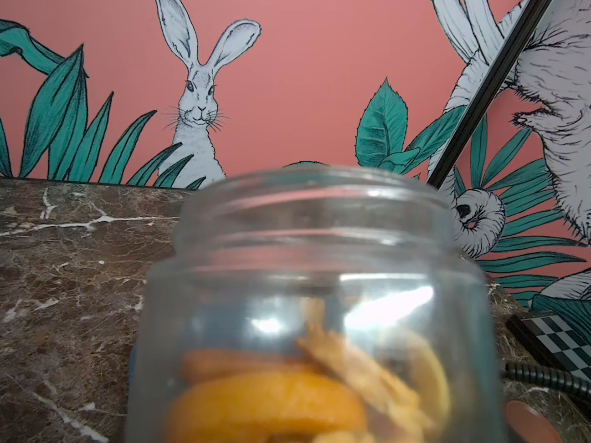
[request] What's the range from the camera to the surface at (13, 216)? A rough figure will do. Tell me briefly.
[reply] About 42 centimetres from the camera.
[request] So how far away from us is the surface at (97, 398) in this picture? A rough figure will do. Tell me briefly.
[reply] Depth: 28 centimetres.
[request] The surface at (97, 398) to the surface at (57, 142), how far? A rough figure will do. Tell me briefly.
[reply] Somewhere around 39 centimetres.
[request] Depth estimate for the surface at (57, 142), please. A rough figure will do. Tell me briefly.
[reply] 50 centimetres, roughly.
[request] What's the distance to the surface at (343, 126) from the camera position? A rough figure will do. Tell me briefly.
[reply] Approximately 70 centimetres.
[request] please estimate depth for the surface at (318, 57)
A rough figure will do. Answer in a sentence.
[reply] The surface at (318, 57) sits about 60 centimetres away.
